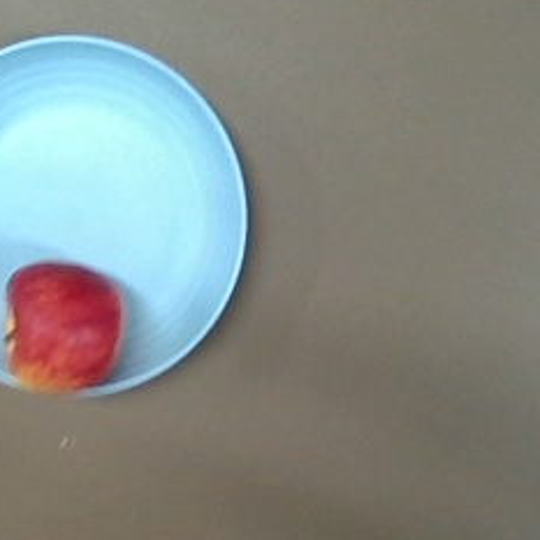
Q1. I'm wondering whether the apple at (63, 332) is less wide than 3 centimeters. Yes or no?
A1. no

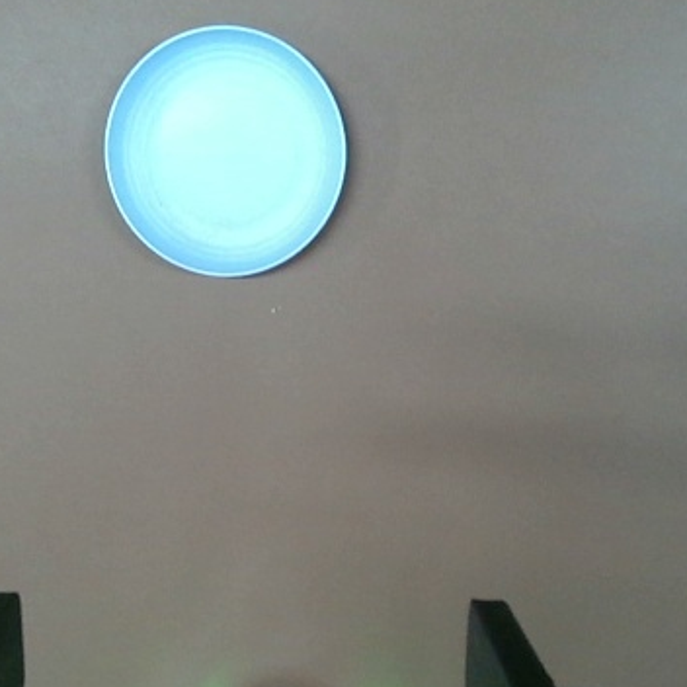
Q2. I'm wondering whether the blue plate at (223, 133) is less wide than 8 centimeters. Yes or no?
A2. no

